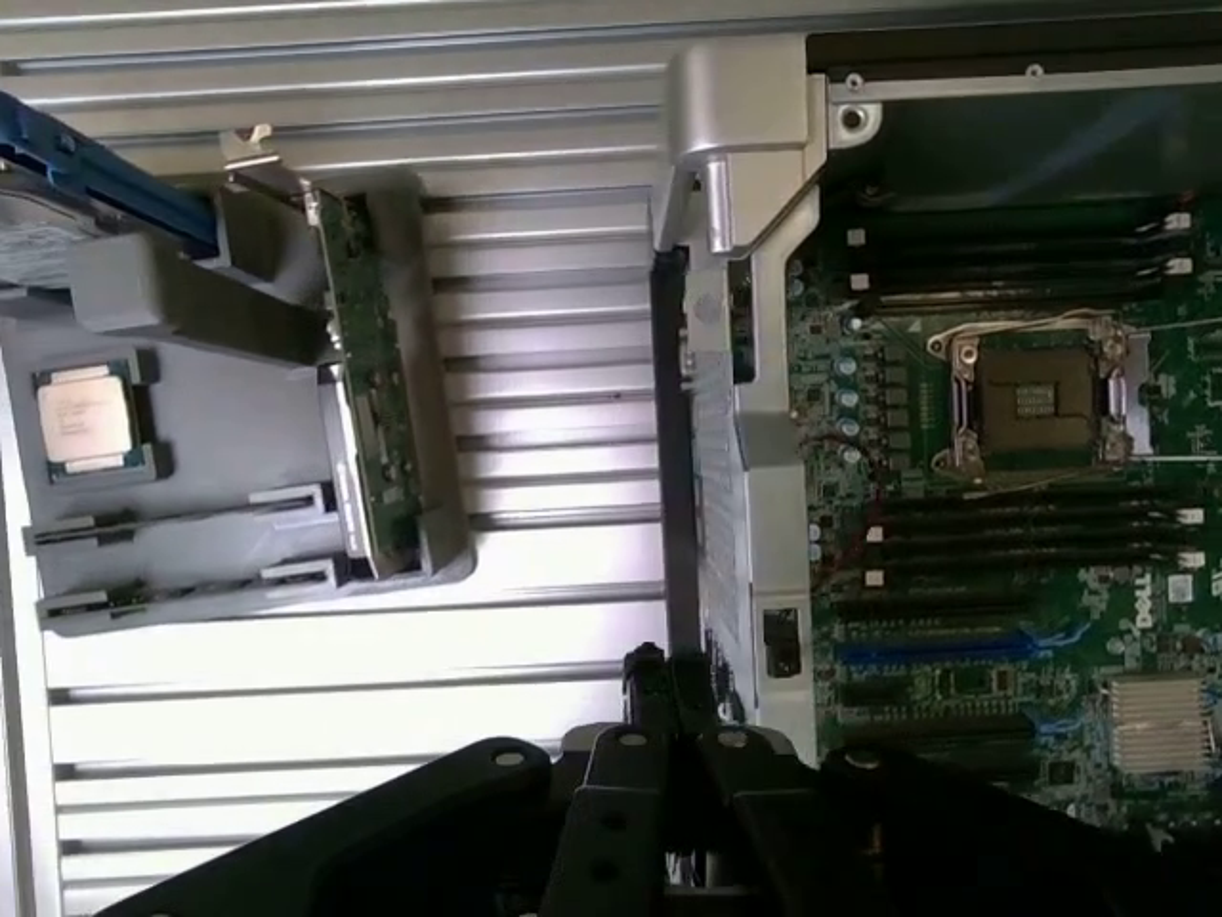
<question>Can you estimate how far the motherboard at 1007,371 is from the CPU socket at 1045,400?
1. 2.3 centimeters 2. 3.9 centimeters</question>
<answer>1. 2.3 centimeters</answer>
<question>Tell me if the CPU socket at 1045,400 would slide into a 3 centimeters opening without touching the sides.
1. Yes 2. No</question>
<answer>2. No</answer>
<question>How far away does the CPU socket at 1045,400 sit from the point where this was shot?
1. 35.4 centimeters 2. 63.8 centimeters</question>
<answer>1. 35.4 centimeters</answer>
